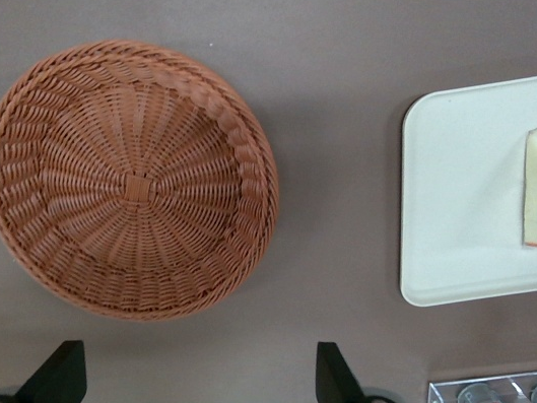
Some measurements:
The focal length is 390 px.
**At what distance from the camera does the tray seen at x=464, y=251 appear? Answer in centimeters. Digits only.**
48.5

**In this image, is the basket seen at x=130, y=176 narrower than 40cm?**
Yes

